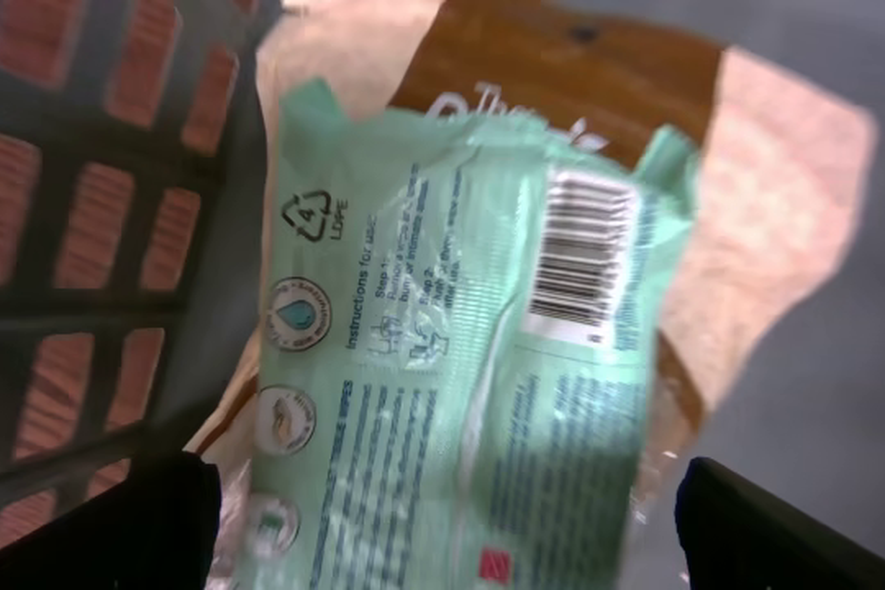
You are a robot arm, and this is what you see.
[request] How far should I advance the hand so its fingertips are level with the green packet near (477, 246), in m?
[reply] 0.018 m
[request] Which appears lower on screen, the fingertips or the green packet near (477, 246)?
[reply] the fingertips
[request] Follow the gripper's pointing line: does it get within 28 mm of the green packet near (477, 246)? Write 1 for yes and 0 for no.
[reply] 0
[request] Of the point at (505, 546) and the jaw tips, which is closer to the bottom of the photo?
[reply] the point at (505, 546)
